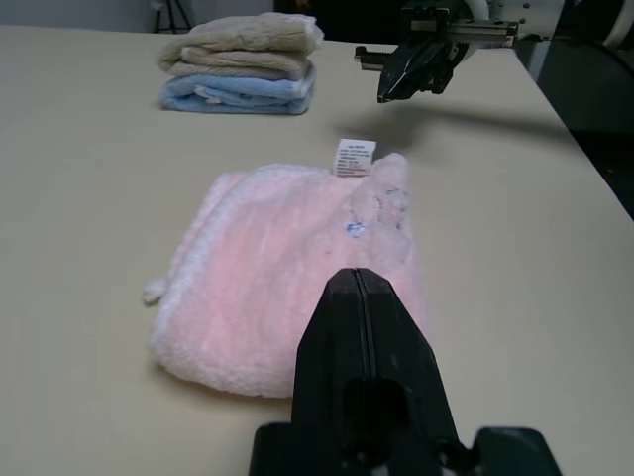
Q1. Find which of the point at 176,181 and the point at 206,221 lies farther from the camera.
A1. the point at 176,181

Q2. Find which of the point at 352,306 and the point at 578,359 lies farther from the camera.
A2. the point at 578,359

Q3. Find which of the point at 391,231 and the point at 67,112 lies farther from the camera.
A3. the point at 67,112

Q4. i need the depth for the point at 356,410
A4. 7.6 cm

Q5. Using depth, how far is the point at 356,410 from the point at 206,221?
A5. 17.8 cm

Q6. Judging from the image, how far is the point at 578,359 from the point at 352,306?
A6. 17.3 cm

